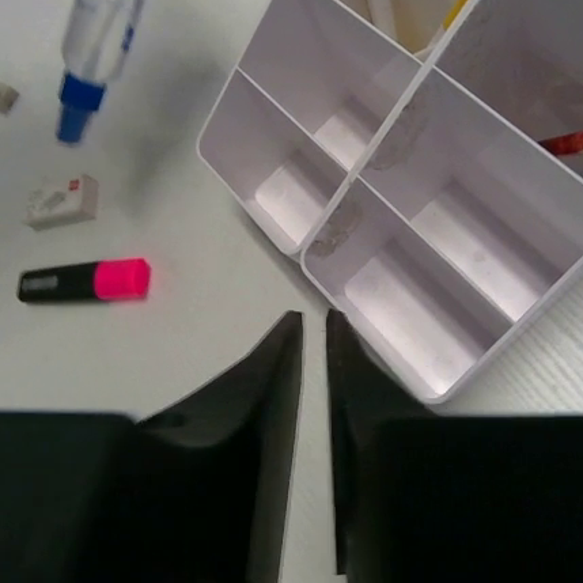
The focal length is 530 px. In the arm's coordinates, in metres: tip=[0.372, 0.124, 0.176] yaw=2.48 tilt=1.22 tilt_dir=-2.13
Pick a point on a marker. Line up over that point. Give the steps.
Marker: at (97, 280)
Going straight down, the gripper lands at: (405, 383)
Gap right in the picture ≈ -0.204 m
Gap up in the picture ≈ 0.070 m
Picture right, in the arm's axes = (cos(yaw), sin(yaw)) = (cos(2.48), sin(2.48)) = (-0.789, 0.614)
Picture up, in the arm's axes = (-sin(yaw), cos(yaw)) = (-0.614, -0.789)
Move = gap right · picture right + gap up · picture up = -0.204 · (-0.789, 0.614) + 0.070 · (-0.614, -0.789) = (0.118, -0.180) m
Target = tip + move = (0.372, 0.124) + (0.118, -0.180) = (0.490, -0.056) m
Distance to move = √(0.118² + (-0.180)²) = 0.215 m
Lined up before the move (within 0.02 m)? 0.215 ≥ 0.02, so no
